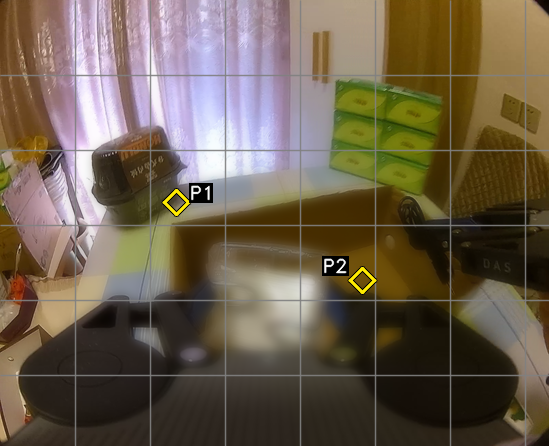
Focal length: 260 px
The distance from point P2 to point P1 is 486mm.
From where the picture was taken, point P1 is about 636mm away.
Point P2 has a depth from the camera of 428mm.
